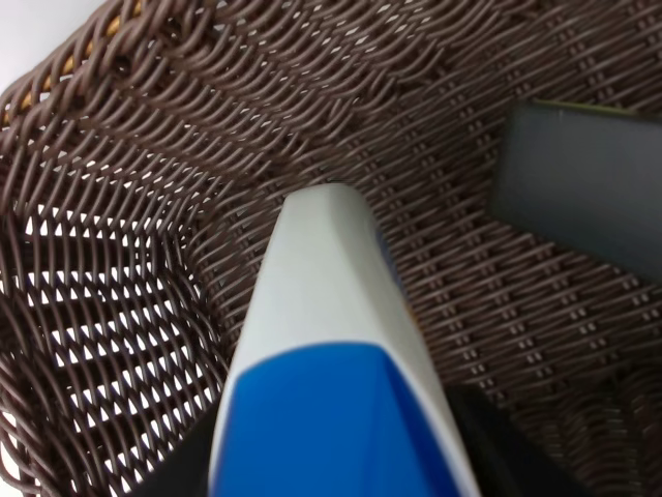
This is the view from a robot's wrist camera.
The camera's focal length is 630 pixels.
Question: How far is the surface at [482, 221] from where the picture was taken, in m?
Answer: Approximately 0.23m.

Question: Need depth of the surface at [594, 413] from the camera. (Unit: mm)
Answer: It's roughly 201mm from the lens.

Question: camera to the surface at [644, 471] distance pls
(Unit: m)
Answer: Estimated at 0.17m.

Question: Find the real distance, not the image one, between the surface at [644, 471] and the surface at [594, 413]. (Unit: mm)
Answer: ~34mm

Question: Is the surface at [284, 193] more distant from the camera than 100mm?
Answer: Yes.

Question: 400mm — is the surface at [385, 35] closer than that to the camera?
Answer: Yes.

